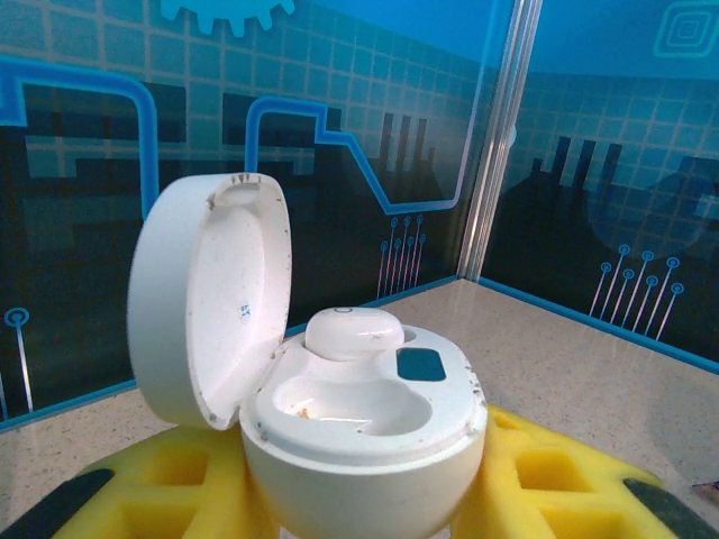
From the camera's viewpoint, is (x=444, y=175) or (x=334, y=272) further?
(x=444, y=175)

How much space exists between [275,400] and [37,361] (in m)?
0.450

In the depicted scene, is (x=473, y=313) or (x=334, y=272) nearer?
(x=334, y=272)

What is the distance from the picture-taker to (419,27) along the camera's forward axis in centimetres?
63.5

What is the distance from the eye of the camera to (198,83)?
0.433 meters

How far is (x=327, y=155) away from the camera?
1.923 ft

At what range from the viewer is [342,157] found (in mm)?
607

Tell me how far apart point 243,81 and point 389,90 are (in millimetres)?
243

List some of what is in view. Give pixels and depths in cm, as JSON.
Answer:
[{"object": "open charging case", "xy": [361, 450], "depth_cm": 5.4}, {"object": "empty socket", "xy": [337, 407], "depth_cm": 6.8}]

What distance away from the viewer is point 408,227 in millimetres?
773

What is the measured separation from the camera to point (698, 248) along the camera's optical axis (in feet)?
2.245

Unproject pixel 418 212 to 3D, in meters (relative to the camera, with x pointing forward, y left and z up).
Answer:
(0.782, -0.105, 0.100)

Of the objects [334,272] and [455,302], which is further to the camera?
[455,302]

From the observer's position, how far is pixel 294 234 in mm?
588

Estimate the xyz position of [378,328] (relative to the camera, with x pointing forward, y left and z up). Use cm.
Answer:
(8.6, -0.4, -1.2)

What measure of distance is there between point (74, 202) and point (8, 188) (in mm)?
48

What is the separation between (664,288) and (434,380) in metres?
0.819

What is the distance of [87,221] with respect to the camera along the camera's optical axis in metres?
0.399
